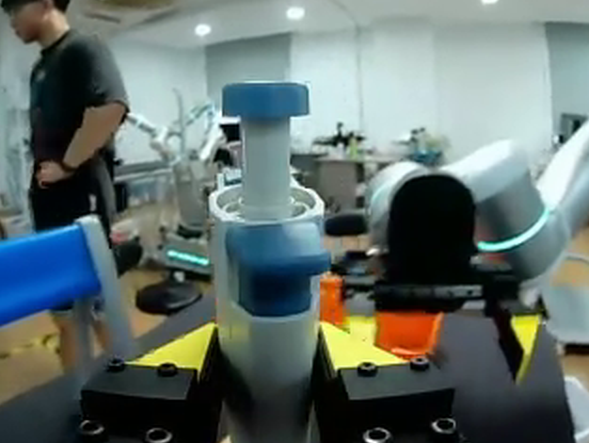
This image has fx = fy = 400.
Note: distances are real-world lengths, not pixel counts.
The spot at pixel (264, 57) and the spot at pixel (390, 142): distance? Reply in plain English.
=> Measured point to point, the spot at pixel (264, 57) and the spot at pixel (390, 142) are 2.36 metres apart.
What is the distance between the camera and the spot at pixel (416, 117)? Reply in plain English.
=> The spot at pixel (416, 117) is at a depth of 5.01 metres.
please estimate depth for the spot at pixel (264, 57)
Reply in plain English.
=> Seen from the camera, the spot at pixel (264, 57) lies at a depth of 5.77 metres.
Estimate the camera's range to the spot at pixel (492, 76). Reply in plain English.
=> The camera's distance to the spot at pixel (492, 76) comes out to 4.48 metres.
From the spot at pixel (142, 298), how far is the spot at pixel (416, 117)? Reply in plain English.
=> The spot at pixel (142, 298) and the spot at pixel (416, 117) are 4.38 metres apart.
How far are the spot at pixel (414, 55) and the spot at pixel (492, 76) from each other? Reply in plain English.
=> The actual distance between the spot at pixel (414, 55) and the spot at pixel (492, 76) is close to 1.08 metres.
